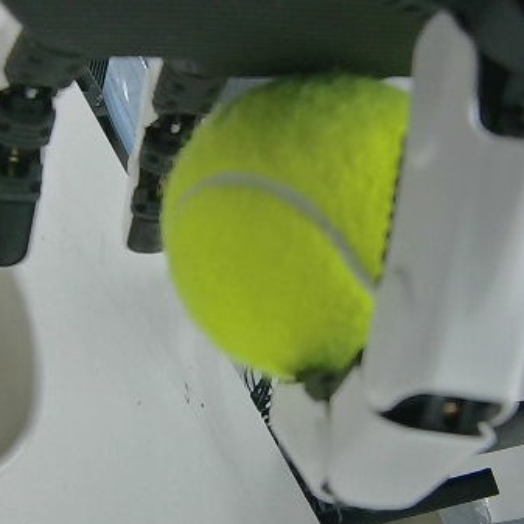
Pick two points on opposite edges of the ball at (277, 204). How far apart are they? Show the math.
Real span ≈ 4.8 cm
Opposite edges: (251, 367), (299, 78)
Span in the image = sqrt((299 - 251)^2 + (367 - 78)^2) = 293 px
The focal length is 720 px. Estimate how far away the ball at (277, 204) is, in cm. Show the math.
Depth = focal length * real span / span in the image = 720 * 4.8 / 293 = 11.8 cm
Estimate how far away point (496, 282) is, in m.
0.077
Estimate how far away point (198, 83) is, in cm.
17.6
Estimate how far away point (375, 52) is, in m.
0.104
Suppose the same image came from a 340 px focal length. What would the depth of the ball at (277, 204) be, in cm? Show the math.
Depth = focal length * real span / span in the image = 340 * 4.8 / 293 = 5.6 cm
